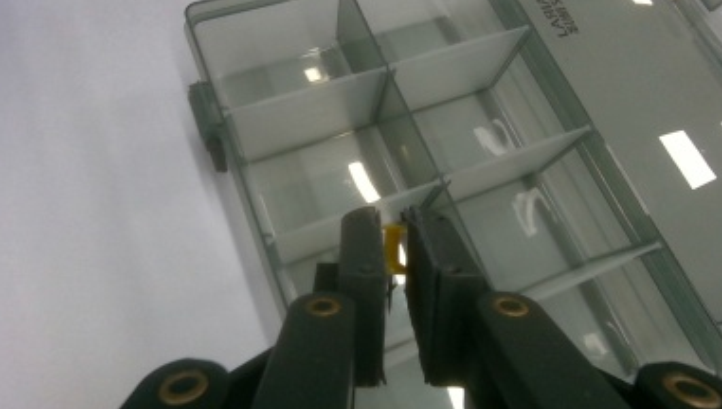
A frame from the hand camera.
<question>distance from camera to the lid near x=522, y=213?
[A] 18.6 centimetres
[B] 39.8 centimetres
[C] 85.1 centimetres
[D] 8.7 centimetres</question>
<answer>A</answer>
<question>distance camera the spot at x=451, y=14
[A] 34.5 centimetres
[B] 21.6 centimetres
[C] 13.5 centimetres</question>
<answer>B</answer>
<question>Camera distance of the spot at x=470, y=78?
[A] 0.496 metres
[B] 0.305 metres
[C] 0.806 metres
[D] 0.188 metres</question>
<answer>D</answer>
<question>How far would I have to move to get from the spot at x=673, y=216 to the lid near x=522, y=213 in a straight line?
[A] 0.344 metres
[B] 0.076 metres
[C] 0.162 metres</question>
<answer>B</answer>
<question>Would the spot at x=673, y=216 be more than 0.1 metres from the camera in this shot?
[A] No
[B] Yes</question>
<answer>B</answer>
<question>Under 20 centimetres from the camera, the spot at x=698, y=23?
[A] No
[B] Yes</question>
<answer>A</answer>
